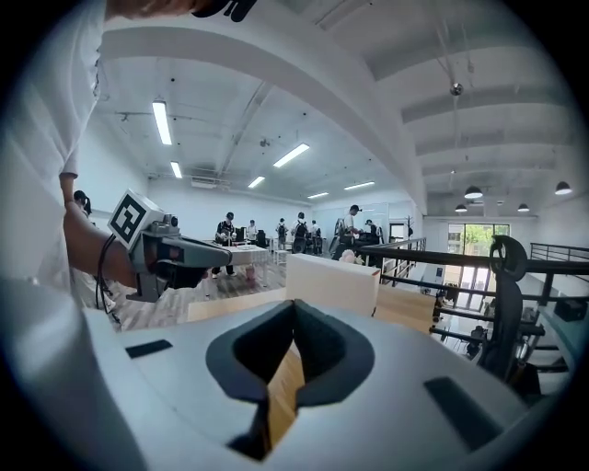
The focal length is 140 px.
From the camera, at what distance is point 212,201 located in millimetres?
5158

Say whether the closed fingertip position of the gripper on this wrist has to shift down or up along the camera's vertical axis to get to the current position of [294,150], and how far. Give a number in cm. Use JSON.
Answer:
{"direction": "up", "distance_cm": 175.9}

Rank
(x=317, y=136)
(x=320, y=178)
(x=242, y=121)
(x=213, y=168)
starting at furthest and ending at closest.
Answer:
(x=320, y=178)
(x=213, y=168)
(x=317, y=136)
(x=242, y=121)

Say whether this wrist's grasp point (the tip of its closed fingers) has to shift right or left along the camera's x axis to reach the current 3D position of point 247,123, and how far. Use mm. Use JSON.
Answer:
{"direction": "left", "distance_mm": 1000}

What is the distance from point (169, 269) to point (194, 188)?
20.583 feet

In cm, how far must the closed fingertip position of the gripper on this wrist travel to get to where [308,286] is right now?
24.0

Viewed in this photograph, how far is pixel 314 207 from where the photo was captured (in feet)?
21.254

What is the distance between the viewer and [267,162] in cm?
464.3

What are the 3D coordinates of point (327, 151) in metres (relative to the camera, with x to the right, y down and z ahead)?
(1.045, -2.561, 3.928)

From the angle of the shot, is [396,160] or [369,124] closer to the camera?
[369,124]

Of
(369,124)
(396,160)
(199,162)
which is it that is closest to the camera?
(369,124)

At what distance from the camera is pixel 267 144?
2504mm

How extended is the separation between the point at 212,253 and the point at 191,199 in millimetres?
6208

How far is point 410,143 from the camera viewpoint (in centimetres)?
268.9

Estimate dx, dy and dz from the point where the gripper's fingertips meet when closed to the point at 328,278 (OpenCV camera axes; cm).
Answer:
(8.0, 4.4, 17.5)

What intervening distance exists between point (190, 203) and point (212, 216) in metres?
1.043

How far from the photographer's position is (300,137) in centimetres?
330.4

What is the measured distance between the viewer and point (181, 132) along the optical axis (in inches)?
91.17

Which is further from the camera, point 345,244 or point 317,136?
point 317,136

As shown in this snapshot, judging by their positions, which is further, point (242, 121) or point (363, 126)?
point (242, 121)

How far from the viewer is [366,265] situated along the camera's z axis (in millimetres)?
1182

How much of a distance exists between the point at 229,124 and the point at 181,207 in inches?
152.83

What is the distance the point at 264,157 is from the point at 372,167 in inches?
158.95

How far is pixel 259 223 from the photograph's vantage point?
597.9cm

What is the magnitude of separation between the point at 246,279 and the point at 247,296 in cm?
256.7

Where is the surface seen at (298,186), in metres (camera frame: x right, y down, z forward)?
(0.223, -2.185, 6.316)

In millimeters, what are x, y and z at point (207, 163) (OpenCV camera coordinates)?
(-3002, -2418, 4070)
